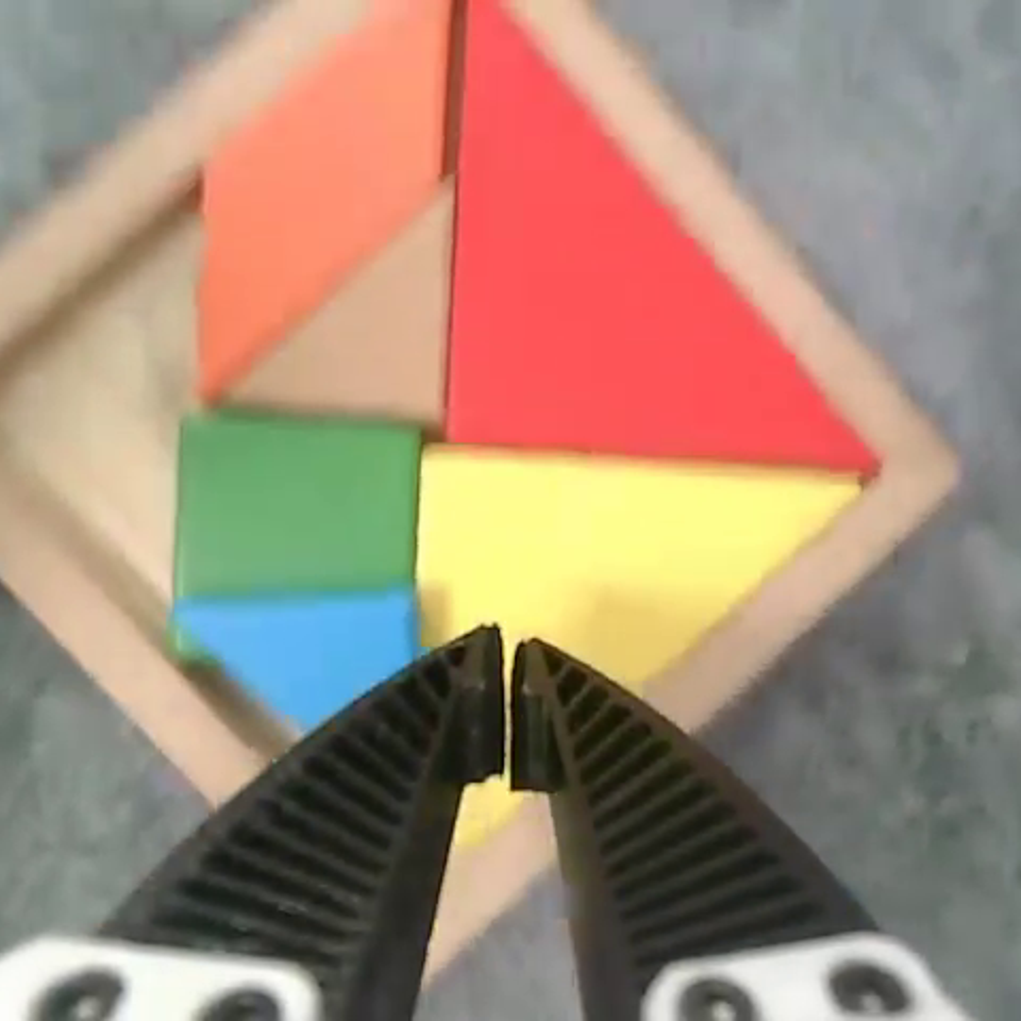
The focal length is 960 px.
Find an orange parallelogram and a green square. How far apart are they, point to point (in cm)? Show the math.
Orange parallelogram: pixel (324, 171), depth ~ 14.5 cm
Green square: pixel (298, 500), depth ~ 14.7 cm
Gap across the image ~ 4.9 cm
Depth gap = 14.7 - 14.5 = 0.2 cm
Straight-line distance = sqrt(gap across the image**2 + depth gap**2) = sqrt(4.9**2 + 0.2**2) = 4.9 cm
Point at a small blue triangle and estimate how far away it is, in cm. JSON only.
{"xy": [303, 639], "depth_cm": 14.6}
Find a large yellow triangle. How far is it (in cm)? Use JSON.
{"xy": [622, 532], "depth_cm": 15.2}
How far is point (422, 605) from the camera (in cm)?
15.1
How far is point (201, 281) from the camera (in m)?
0.145
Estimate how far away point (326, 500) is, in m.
0.147
